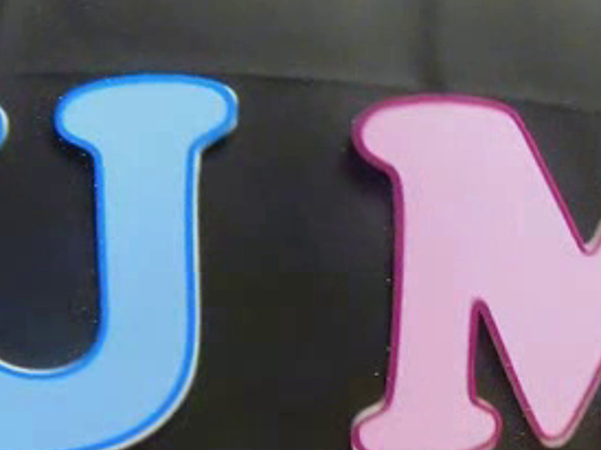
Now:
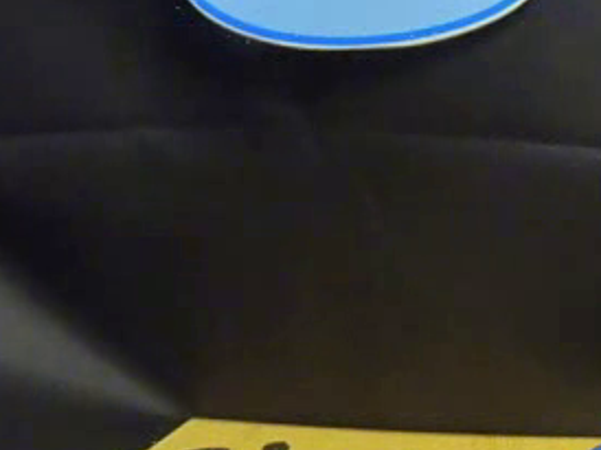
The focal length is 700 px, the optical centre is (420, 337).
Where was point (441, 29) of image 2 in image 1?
[96, 448]
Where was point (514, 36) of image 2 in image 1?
[167, 443]
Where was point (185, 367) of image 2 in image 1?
out of view
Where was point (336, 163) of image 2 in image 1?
out of view
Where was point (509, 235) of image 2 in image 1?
out of view
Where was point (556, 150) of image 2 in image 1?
out of view
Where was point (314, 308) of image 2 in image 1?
out of view
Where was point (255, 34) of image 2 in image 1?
out of view
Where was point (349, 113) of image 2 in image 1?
out of view
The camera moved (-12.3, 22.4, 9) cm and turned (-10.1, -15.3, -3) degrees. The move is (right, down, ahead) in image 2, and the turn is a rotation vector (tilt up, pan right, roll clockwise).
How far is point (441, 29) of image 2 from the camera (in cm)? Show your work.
In image 1: (96, 448)
Lens distortion: too large to triangulate
Depth ≈ 44.8 cm
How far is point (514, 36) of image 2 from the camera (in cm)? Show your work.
In image 1: (167, 443)
Lens distortion: too large to triangulate
Depth ≈ 45.6 cm
